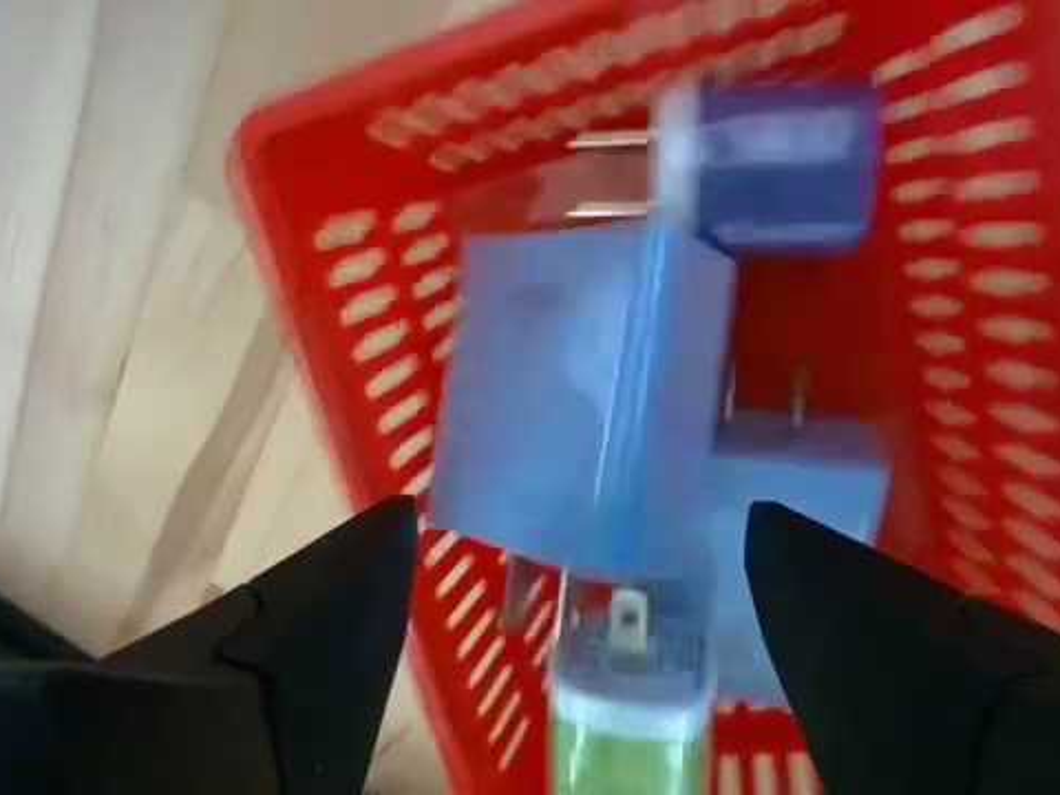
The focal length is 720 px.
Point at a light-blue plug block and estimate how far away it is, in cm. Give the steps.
Position in the image: (577, 427)
Edge pixels: (566, 567), (597, 226)
Apparent size = √((597 - 566)² + (567 - 226)²) = 342 px
Physical size ≈ 5.1 cm
Depth = focal length × physical size / apparent size = 720 × 5.1 / 342 = 10.7 cm
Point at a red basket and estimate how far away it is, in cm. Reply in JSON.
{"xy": [939, 327], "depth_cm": 12.7}
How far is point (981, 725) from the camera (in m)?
0.059
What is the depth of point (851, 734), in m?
0.078
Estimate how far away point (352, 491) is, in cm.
12.7
